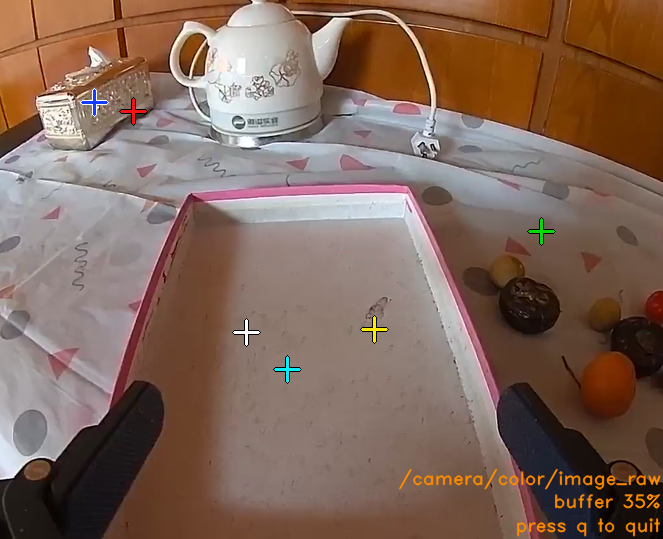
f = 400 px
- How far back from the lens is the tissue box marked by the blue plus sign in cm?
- ~47.1 cm
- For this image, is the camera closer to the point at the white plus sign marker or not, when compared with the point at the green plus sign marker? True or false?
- True
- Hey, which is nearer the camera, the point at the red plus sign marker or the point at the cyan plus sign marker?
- The point at the cyan plus sign marker
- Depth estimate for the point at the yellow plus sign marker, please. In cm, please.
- ~24.7 cm
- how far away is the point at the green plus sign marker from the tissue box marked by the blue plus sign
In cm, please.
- ~59.6 cm
